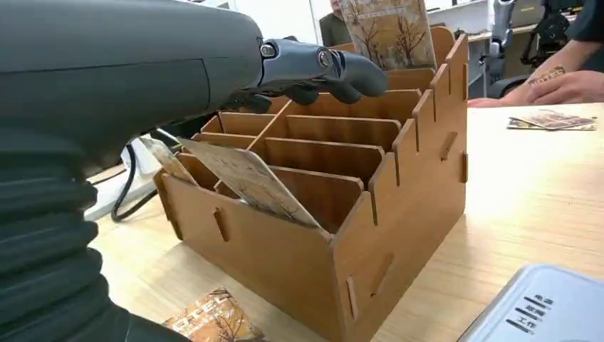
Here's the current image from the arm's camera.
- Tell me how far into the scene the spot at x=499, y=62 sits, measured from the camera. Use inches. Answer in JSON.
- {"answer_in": 65.8}
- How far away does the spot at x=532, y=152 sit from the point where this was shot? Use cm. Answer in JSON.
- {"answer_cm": 31.8}
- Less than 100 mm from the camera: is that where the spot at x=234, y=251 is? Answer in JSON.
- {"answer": false}
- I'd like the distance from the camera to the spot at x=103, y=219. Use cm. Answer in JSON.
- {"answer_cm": 38.4}
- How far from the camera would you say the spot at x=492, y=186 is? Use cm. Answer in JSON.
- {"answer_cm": 27.6}
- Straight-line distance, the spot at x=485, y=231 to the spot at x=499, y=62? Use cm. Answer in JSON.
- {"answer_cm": 184.9}
